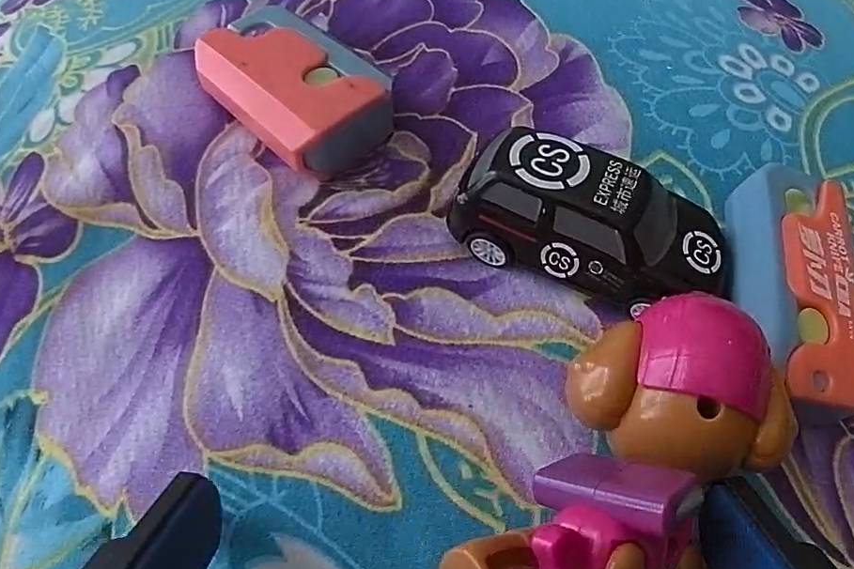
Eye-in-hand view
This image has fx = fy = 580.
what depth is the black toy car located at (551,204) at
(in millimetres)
126 mm
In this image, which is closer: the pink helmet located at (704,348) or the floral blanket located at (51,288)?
the pink helmet
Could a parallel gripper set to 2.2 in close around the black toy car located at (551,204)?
yes
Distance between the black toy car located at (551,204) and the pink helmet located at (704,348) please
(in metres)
0.048 m
